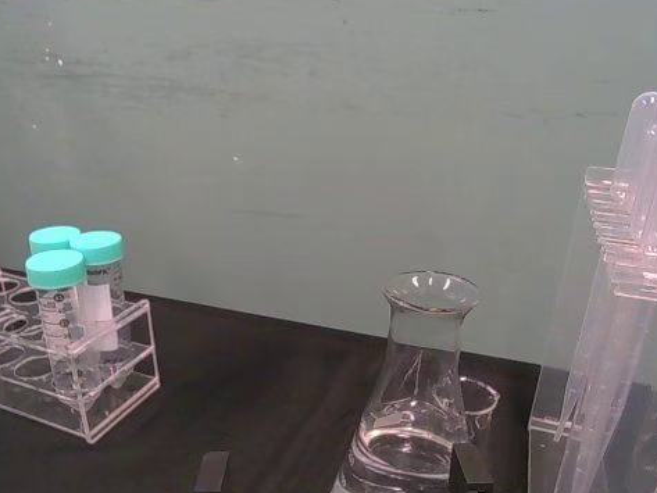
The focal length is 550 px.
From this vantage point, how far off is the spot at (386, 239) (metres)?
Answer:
Roughly 0.859 m from the viewpoint.
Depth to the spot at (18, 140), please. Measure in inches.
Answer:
Somewhere near 39.4 in.
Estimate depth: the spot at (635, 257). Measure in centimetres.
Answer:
It's 20.1 cm away.
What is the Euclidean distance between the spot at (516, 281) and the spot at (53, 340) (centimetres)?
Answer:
Just about 66.0 cm.
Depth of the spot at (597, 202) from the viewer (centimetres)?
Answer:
It's about 28.2 cm away.
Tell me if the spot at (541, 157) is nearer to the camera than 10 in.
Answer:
No.
